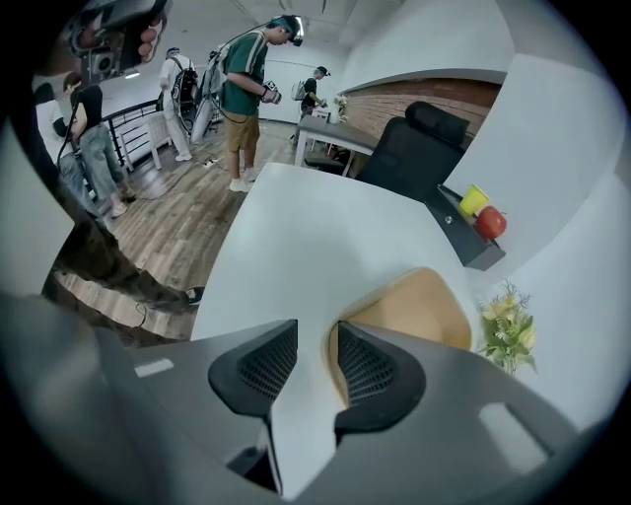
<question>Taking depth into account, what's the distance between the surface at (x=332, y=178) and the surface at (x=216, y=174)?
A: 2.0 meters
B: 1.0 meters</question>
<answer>A</answer>
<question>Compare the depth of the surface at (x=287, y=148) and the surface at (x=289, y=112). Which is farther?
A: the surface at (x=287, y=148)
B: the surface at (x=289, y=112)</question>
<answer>B</answer>
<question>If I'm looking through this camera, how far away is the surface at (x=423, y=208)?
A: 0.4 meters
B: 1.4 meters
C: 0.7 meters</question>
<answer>A</answer>
